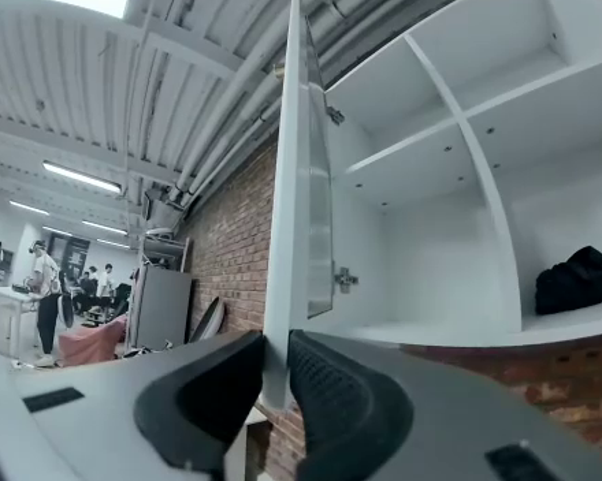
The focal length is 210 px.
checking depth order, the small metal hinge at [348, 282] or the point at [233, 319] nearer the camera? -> the small metal hinge at [348, 282]
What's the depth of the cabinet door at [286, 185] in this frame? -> 12.0 cm
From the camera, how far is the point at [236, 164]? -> 188.4 cm
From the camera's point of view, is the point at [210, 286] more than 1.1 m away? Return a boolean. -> true
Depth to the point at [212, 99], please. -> 151.5 cm
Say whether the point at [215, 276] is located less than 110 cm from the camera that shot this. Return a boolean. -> false
